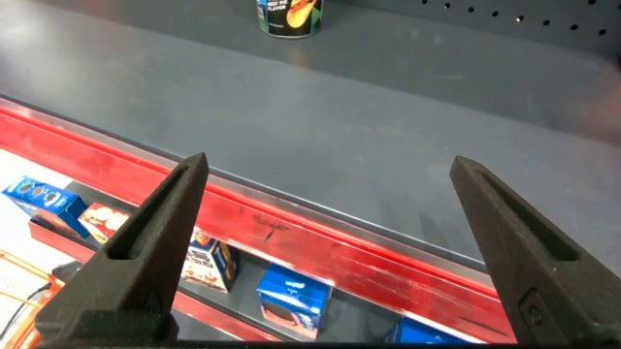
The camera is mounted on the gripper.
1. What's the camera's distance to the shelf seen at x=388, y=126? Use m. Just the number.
0.231
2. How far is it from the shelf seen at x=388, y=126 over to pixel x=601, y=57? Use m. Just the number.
0.249
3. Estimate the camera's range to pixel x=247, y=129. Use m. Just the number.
0.224
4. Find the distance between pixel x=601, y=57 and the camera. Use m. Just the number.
0.308
